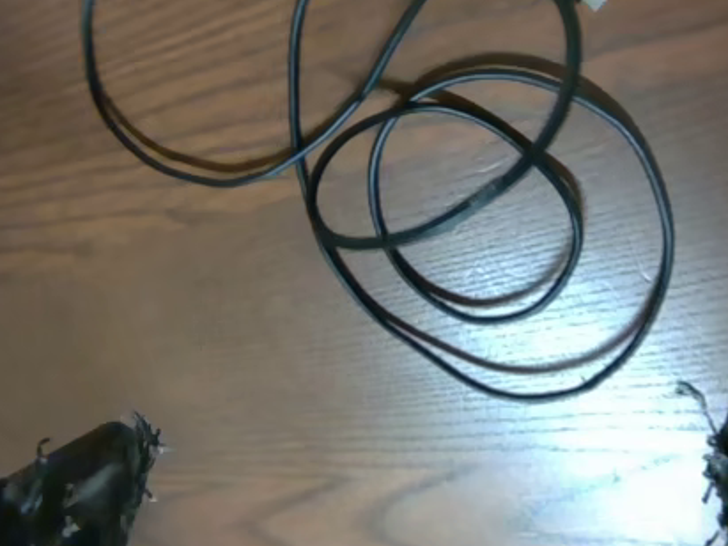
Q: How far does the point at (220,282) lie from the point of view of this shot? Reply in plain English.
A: That's 337 millimeters.
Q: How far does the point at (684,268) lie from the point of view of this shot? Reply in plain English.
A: That's 243 millimeters.
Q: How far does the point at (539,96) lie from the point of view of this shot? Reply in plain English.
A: That's 238 millimeters.
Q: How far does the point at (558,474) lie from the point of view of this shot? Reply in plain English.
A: That's 309 millimeters.
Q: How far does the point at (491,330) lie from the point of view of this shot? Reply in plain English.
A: That's 289 millimeters.
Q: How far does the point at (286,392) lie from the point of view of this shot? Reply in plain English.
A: That's 354 millimeters.
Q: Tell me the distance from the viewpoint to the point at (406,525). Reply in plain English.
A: Looks like 364 millimeters.
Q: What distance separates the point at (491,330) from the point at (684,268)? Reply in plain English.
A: I get 95 millimeters.
